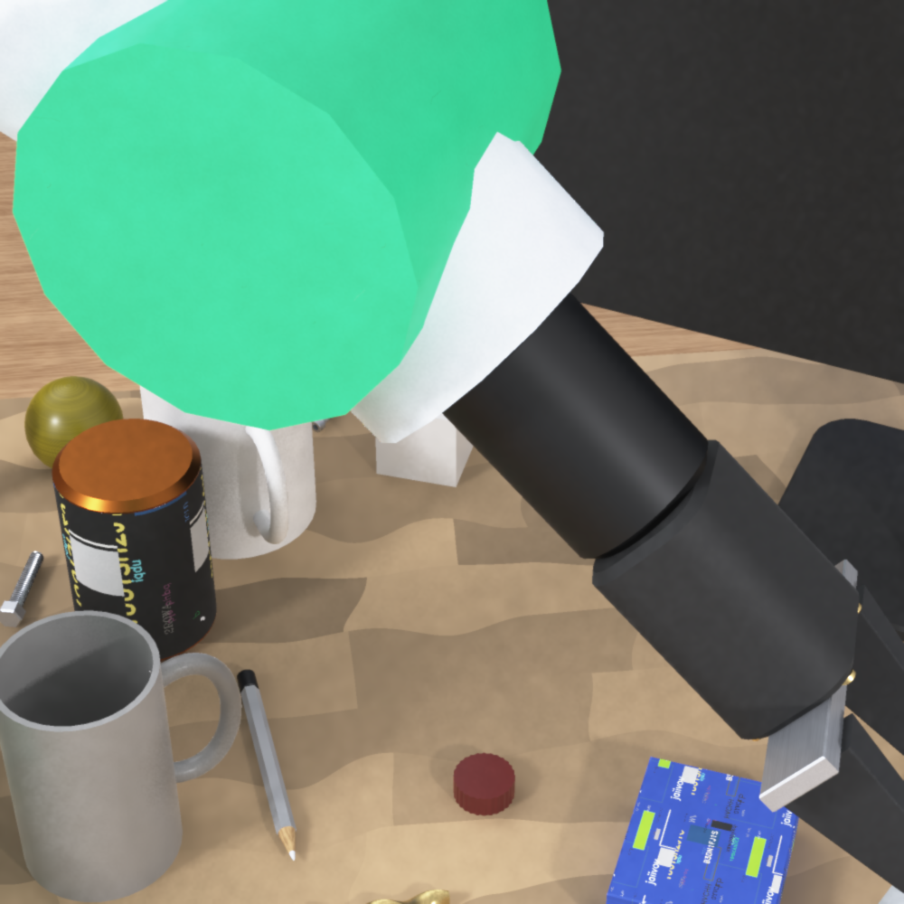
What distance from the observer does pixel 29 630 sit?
859 millimetres

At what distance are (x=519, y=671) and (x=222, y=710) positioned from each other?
17.5 cm

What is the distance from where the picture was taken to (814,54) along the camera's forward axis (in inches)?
36.63

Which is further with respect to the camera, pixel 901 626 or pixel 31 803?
pixel 901 626

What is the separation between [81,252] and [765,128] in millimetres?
576

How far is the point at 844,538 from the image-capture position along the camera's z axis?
41.89 inches

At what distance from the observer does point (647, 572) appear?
0.485 metres

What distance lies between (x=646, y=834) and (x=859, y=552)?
9.96 inches

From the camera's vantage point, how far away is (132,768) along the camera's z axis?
2.754ft

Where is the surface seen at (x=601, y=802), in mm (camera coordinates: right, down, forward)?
(72, 169, 927)

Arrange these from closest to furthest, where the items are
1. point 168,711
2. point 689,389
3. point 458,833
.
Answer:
point 458,833 → point 168,711 → point 689,389

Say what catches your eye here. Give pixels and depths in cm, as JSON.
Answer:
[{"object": "ball", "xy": [67, 414], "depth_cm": 108.7}, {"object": "can", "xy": [138, 529], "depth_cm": 94.1}]

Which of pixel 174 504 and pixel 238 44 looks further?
pixel 174 504

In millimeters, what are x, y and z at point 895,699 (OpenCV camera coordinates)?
(125, 70, 544)

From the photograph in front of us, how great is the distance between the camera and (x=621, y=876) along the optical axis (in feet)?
2.814

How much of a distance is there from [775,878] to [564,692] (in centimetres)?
16.9

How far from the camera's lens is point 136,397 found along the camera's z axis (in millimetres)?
1183

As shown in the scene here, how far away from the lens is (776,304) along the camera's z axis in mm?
1022
